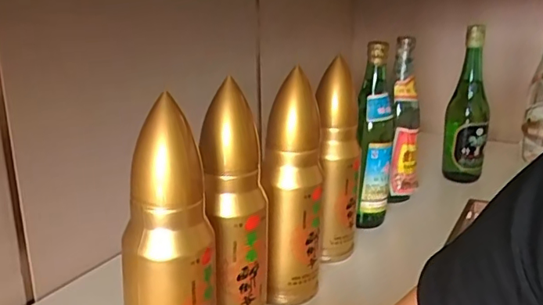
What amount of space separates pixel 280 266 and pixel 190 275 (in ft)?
0.553

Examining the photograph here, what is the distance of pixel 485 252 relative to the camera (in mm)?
264

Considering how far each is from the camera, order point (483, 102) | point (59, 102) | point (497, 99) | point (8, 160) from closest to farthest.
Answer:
point (8, 160) → point (59, 102) → point (483, 102) → point (497, 99)

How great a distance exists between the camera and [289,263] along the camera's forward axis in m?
0.552

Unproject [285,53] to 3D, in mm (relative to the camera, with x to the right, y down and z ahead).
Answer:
(28, -189, 1020)

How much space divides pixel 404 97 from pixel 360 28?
0.463m

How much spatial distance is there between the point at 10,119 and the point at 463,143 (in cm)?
70.3

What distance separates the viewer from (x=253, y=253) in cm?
48.2

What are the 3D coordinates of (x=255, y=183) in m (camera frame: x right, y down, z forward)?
(-0.014, 0.027, 0.472)

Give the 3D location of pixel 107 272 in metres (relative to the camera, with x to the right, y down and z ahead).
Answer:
(-0.189, 0.138, 0.615)

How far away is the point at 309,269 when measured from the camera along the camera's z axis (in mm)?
565

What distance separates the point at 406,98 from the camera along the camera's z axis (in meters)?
0.809

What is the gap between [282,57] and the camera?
1018 millimetres

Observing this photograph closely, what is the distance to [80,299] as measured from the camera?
0.557 meters

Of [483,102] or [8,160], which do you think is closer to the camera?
[8,160]

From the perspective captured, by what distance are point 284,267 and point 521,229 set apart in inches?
13.31

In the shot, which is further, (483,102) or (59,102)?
(483,102)

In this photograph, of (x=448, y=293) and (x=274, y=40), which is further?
(x=274, y=40)

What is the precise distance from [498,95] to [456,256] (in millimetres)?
938

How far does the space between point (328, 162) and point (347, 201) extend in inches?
2.18

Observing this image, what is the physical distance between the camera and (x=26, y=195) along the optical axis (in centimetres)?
57.1

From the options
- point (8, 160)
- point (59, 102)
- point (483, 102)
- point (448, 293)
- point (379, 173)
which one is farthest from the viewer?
point (483, 102)

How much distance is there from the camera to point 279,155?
536 millimetres
